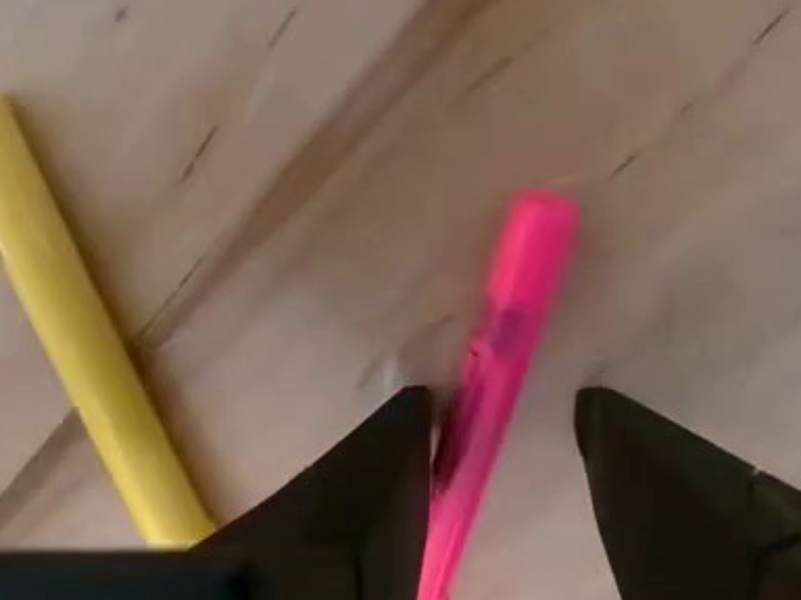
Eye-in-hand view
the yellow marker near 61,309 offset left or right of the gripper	Left 2.5 inches.
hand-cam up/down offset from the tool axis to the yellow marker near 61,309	Up 0.9 inches.
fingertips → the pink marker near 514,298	1.0 inches.
